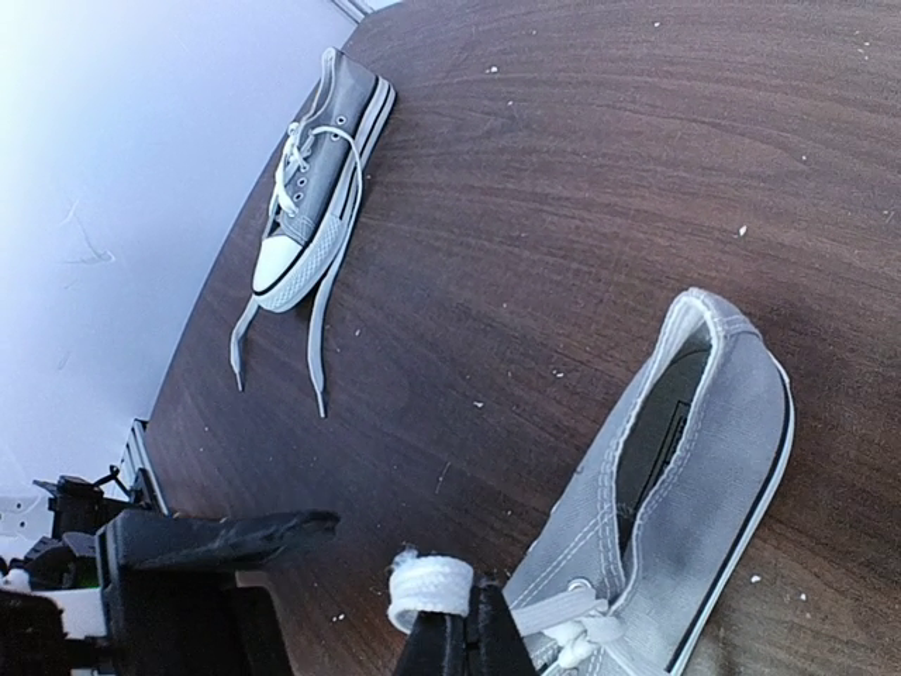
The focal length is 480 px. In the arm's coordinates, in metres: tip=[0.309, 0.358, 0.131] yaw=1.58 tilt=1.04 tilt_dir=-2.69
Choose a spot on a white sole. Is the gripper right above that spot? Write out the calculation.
White sole: pixel (376, 113)
Where the gripper would land: (555, 580)
Offset right in the picture ≈ -0.155 m
Offset up in the picture ≈ 0.378 m
Picture right, in the arm's axes = (cos(yaw), sin(yaw)) = (cos(1.58), sin(1.58)) = (-0.009, 1.000)
Picture up, in the arm's axes = (-sin(yaw), cos(yaw)) = (-1.000, -0.009)
Move = offset right × picture right + offset up × picture up = -0.155 × (-0.009, 1.000) + 0.378 × (-1.000, -0.009) = (-0.377, -0.158) m
Target = tip + move = (0.309, 0.358) + (-0.377, -0.158) = (-0.068, 0.200) m
Length of the move = √((-0.377)² + (-0.158)²) = 0.409 m
Lined up (within 0.02 m)? 0.409 ≥ 0.02, so no
